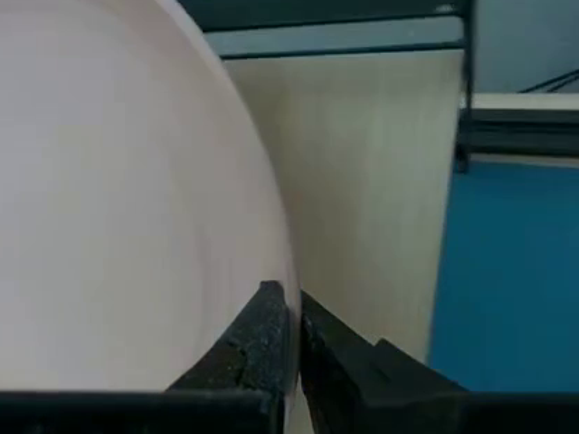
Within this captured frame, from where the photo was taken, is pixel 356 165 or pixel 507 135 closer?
pixel 356 165

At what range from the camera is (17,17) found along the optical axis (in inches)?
4.88

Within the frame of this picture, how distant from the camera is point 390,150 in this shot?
0.425 feet

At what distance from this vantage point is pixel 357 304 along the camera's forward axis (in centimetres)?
13.2

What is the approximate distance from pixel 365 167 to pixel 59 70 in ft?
0.31

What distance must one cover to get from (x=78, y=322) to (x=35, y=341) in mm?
24

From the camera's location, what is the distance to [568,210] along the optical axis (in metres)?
0.24

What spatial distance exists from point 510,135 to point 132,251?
195mm

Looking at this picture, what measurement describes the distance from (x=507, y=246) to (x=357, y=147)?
0.15 meters

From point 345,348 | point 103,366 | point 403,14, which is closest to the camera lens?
point 345,348

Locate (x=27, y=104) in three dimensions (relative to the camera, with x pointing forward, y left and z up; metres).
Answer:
(0.136, 0.084, 0.036)

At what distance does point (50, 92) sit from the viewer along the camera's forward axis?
0.434 feet

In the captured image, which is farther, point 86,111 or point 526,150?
point 526,150

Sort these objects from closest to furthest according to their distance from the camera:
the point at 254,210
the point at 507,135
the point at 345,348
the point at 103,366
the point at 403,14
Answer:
the point at 345,348 → the point at 403,14 → the point at 254,210 → the point at 103,366 → the point at 507,135

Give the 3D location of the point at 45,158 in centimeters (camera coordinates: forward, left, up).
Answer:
(14.1, 8.1, 1.9)

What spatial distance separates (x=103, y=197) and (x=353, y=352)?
0.10 metres

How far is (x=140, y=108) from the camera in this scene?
4.95 inches

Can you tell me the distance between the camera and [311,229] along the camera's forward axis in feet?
0.46

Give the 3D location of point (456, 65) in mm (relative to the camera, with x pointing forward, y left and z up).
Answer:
(123, -43, 39)

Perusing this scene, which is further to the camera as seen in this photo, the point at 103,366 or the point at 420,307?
the point at 103,366

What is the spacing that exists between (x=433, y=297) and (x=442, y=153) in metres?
0.04

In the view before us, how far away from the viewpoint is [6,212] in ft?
0.50

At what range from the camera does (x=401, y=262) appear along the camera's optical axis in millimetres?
127
